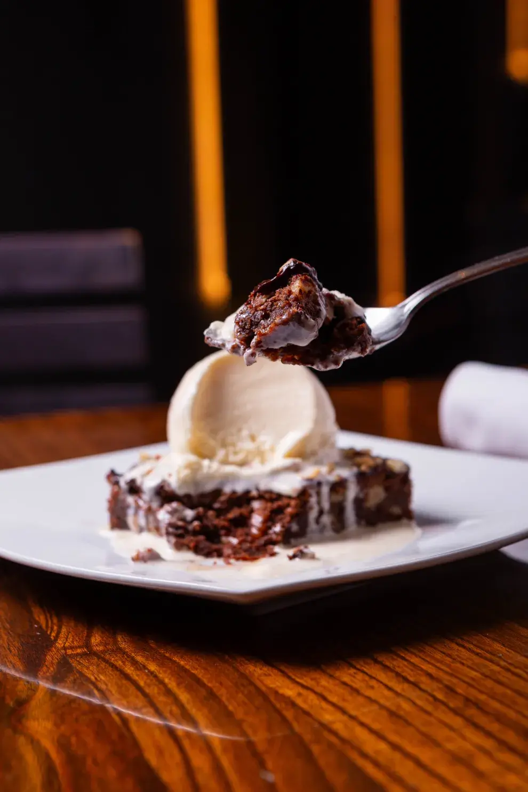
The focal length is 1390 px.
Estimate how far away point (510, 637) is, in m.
0.36
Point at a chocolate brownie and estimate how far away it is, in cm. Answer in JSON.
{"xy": [266, 509], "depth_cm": 44.9}
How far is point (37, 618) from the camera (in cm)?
38.4
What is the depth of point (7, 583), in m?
0.41
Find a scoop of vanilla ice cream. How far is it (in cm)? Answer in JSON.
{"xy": [251, 413], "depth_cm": 48.4}
